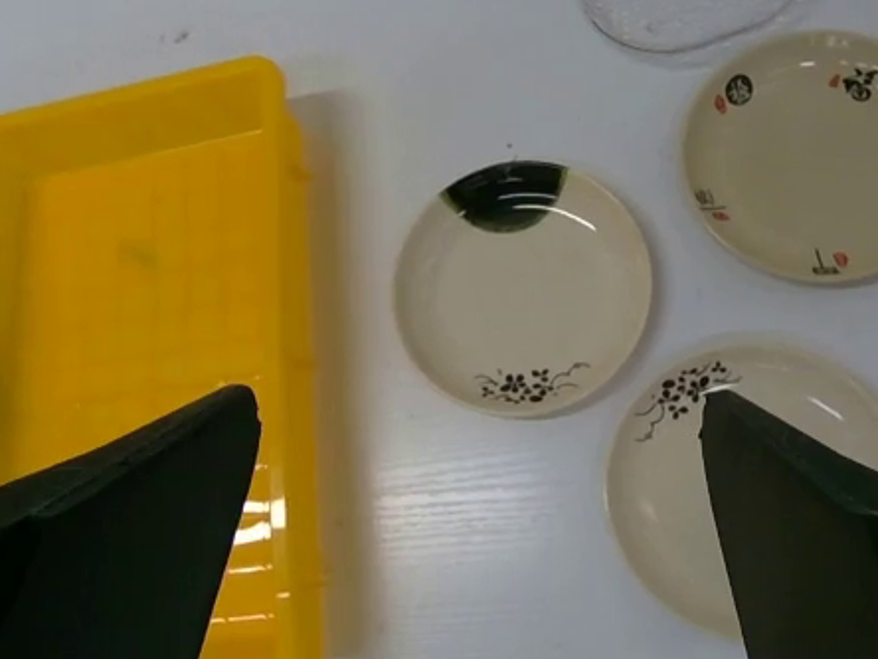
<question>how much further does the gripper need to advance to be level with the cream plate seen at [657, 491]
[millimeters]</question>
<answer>112 mm</answer>
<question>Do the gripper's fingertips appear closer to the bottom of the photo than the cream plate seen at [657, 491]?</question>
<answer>no</answer>
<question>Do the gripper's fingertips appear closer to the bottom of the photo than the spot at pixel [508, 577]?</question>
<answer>no</answer>
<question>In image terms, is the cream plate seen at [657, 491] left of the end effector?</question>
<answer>no</answer>
